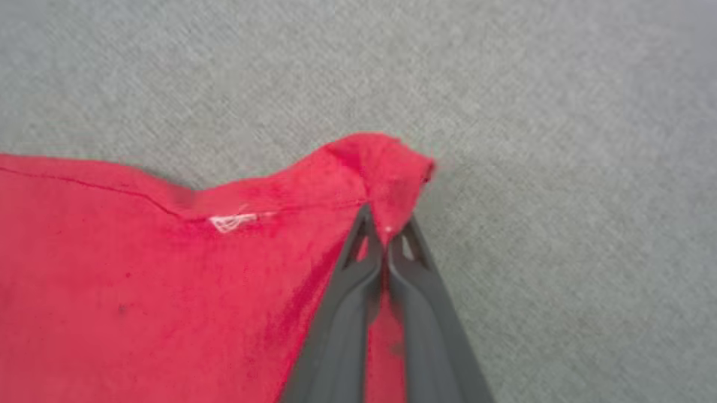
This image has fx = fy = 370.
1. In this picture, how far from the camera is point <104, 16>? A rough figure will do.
16 cm.
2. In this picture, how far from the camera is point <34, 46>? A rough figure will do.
16 cm.
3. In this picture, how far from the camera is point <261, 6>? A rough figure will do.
16 cm.
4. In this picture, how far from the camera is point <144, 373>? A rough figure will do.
13 cm.
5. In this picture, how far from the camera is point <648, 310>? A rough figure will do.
14 cm.
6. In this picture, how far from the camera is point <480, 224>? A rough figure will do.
15 cm.
